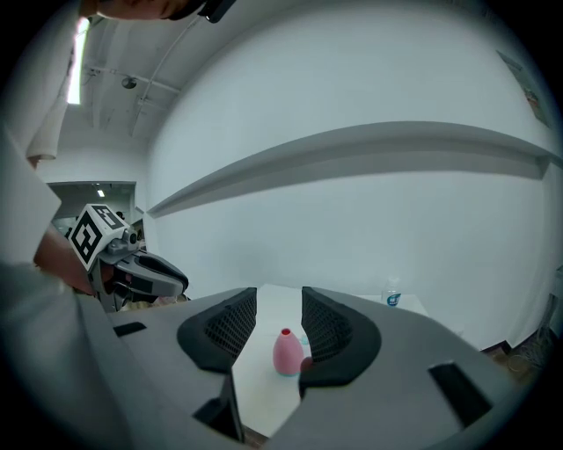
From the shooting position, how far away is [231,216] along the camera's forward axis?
3.145ft

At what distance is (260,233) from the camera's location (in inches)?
33.09

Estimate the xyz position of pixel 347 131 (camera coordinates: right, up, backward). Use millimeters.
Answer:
(273, 370, -440)

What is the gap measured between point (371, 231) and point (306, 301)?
600 millimetres

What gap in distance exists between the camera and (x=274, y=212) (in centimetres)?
78.1

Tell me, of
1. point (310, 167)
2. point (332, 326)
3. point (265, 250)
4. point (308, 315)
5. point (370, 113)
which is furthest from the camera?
point (265, 250)

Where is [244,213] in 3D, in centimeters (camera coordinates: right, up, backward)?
(-23.3, 6.9, -89.1)

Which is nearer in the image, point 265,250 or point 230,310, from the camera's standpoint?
point 230,310

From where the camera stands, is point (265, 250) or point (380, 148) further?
point (265, 250)

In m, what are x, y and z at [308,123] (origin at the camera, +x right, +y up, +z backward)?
(0.123, 0.421, -0.479)

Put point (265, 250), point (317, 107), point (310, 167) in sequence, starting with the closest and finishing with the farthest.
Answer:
point (317, 107) → point (310, 167) → point (265, 250)

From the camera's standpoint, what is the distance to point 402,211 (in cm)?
46.9

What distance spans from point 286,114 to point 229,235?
0.876 meters

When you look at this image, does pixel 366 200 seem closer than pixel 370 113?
No

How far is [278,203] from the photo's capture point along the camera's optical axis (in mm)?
762

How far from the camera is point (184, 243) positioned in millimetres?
1455

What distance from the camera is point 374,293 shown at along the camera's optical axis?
0.542 m

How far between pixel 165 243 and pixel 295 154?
2.473 metres

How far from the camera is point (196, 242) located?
4.176 feet

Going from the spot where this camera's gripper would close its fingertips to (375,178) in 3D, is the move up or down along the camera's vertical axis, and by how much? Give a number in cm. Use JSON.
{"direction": "up", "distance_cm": 25.6}

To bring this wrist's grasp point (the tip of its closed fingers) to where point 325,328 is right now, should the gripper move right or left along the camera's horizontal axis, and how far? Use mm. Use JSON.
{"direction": "right", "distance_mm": 38}

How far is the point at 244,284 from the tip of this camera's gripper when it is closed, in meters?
0.995

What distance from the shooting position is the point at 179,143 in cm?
104.5

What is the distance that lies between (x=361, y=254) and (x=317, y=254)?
0.722 feet

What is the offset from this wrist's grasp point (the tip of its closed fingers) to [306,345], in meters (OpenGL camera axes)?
(0.094, -0.337, -0.224)

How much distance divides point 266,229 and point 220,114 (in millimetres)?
865

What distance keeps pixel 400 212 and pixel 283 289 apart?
0.703 metres
